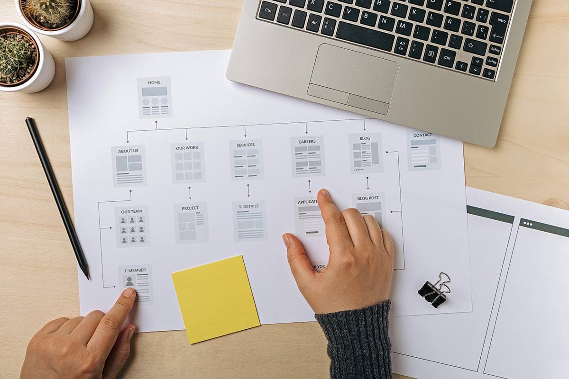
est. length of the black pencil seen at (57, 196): 0.18 m.
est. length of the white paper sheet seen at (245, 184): 0.42 m.
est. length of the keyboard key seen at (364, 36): 0.06 m.
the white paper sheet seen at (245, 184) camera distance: 0.58 m.
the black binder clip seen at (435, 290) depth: 0.57 m.
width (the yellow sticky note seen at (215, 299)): 0.08 m.
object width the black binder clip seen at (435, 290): 0.03 m.
